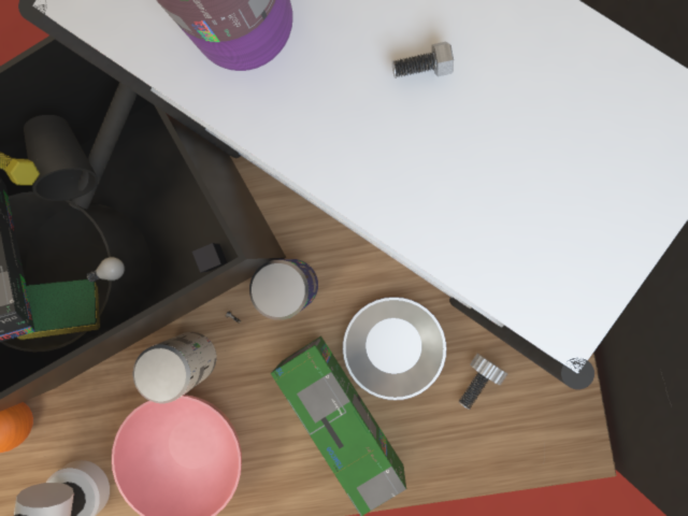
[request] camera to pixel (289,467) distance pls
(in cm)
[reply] Maybe 72.0 centimetres.
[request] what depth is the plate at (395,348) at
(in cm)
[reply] I'd estimate 70.4 centimetres.
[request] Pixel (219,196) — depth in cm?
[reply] That's 53.2 centimetres.
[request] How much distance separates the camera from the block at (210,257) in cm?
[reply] Close to 68.9 centimetres.
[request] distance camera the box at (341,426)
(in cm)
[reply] The depth is 64.0 centimetres.
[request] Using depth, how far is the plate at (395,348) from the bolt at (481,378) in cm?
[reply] Just about 12.3 centimetres.
